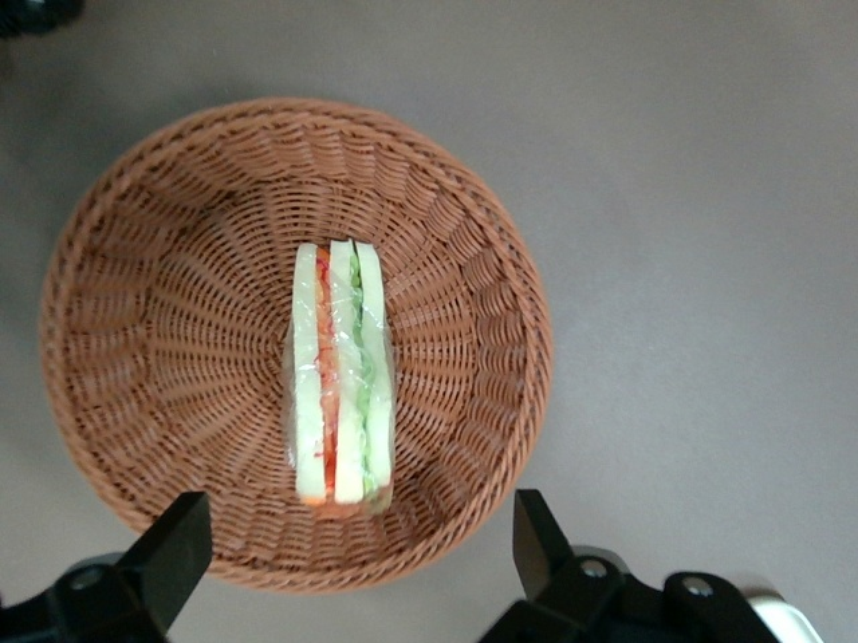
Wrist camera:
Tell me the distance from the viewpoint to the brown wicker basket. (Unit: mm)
328
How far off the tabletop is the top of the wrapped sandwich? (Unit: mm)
114
